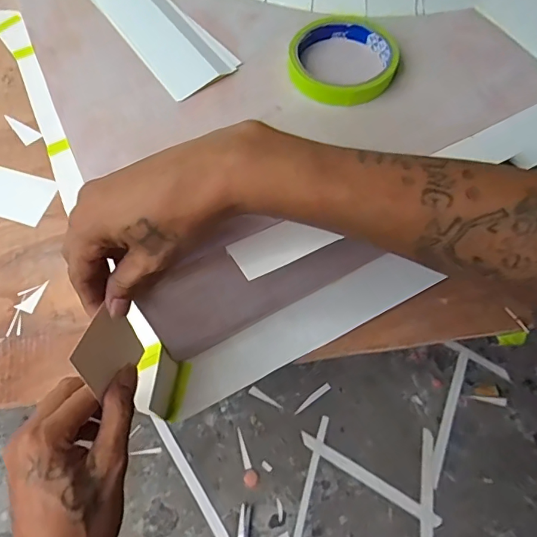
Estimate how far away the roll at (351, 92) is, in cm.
38.7
